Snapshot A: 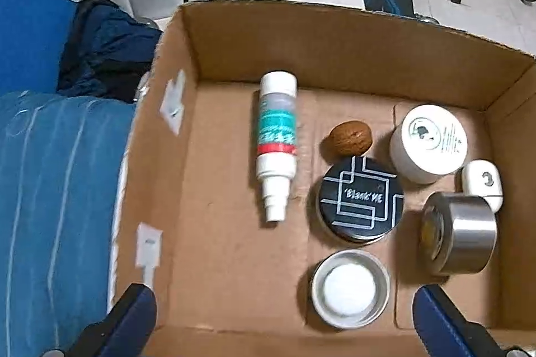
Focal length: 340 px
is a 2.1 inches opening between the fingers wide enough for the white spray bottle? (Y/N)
Y
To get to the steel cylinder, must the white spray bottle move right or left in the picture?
right
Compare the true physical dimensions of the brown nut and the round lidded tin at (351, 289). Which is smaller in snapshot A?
the brown nut
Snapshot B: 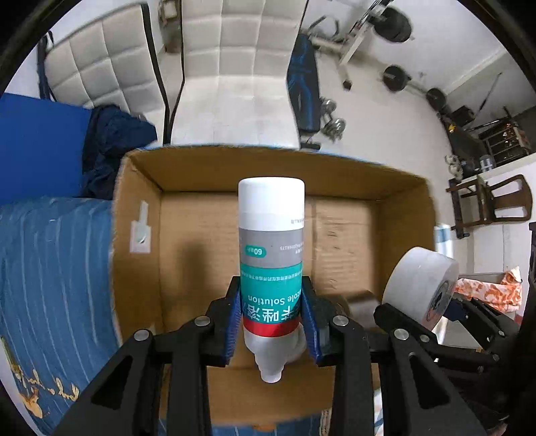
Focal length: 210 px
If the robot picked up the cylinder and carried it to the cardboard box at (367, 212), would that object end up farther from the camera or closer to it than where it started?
farther
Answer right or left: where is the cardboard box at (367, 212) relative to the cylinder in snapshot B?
right
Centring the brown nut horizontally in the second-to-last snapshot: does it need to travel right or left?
left
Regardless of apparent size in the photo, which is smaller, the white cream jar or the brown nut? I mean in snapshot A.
the brown nut
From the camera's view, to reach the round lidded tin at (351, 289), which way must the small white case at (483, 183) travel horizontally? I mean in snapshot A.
left
